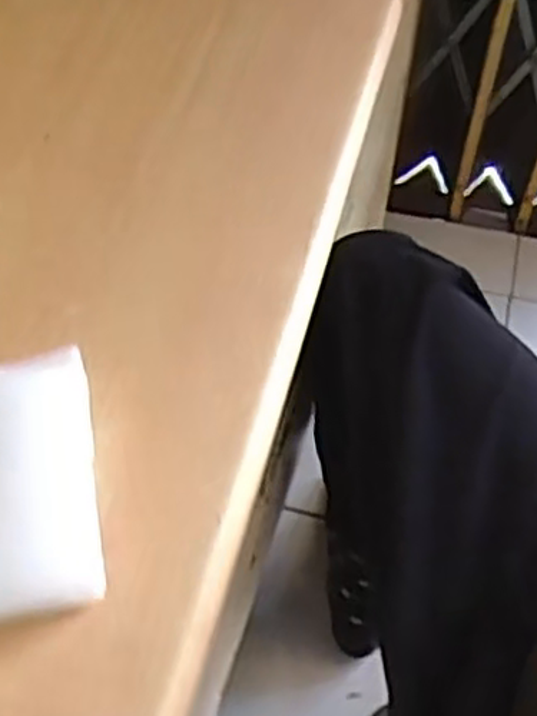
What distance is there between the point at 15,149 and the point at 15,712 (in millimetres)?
261

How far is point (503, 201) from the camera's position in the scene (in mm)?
1454

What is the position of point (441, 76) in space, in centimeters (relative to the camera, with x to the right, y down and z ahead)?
(24.2, -39.4, 123.6)

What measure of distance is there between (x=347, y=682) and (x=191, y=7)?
2.541 feet

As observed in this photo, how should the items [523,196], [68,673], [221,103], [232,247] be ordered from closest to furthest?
[68,673] → [232,247] → [221,103] → [523,196]

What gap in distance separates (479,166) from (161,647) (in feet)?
3.96

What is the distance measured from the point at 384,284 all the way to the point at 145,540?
14.93 inches

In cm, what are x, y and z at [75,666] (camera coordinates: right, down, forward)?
(-6.3, 10.1, 31.5)

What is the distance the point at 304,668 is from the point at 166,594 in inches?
30.03

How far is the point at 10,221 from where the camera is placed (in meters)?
0.43

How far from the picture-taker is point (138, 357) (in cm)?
38.9

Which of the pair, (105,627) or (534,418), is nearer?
(105,627)

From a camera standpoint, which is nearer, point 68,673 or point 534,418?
point 68,673

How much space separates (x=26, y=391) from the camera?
0.35 m

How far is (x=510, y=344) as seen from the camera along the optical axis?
0.66 m

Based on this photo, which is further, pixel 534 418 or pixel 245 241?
pixel 534 418

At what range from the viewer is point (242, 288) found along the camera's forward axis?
0.41 m

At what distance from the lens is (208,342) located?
1.300 feet

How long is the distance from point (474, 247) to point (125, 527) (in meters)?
1.13

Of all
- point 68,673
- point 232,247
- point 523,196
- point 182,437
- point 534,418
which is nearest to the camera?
point 68,673

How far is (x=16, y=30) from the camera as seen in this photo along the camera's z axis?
1.604ft

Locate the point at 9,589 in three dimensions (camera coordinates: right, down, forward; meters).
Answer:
(-0.086, 0.076, 0.315)

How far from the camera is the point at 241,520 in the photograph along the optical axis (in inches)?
13.82
